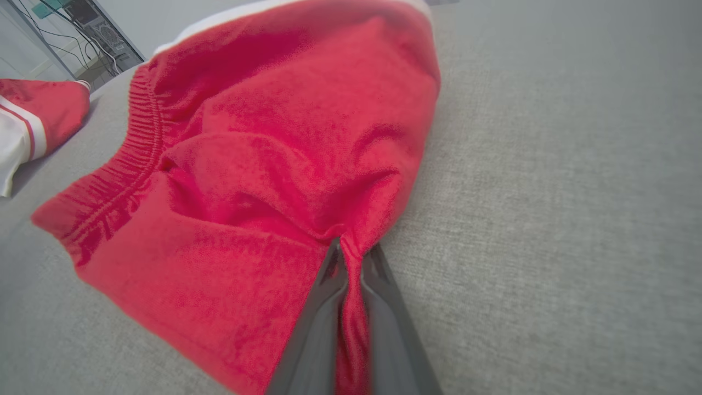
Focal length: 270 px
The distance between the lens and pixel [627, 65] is 0.122 meters.
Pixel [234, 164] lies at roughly 0.109 meters from the camera.
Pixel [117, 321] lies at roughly 0.123 meters from the camera.
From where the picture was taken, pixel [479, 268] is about 0.088 meters away.
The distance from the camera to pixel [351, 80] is 0.100 meters.
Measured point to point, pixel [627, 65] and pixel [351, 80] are 0.138 meters apart.
